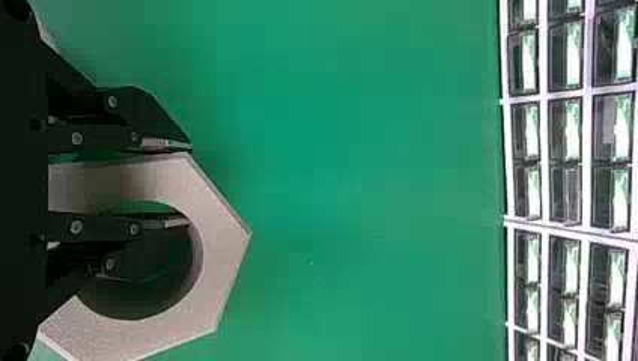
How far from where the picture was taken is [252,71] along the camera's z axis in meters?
0.221

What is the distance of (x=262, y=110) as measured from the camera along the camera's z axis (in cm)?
22.8

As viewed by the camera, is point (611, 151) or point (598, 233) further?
point (598, 233)

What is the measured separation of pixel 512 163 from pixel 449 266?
6.63 inches

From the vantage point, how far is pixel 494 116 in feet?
1.377

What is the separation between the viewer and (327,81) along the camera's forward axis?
25.8 centimetres

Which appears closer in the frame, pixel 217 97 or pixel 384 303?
pixel 217 97

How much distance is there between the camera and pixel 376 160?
29.9 centimetres

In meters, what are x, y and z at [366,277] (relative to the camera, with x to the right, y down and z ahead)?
(0.043, 0.088, 0.305)

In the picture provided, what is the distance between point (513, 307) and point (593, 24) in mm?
372

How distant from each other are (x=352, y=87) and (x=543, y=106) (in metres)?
0.263

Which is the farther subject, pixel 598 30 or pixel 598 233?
pixel 598 233

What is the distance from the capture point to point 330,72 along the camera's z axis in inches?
10.23

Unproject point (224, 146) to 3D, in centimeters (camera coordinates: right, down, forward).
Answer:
(-6.3, -2.4, 21.4)

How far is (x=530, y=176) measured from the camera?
1.363 ft

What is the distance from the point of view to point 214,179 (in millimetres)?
213

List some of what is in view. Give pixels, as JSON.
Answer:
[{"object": "gray hex nut", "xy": [223, 260]}]

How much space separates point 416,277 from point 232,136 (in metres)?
0.248
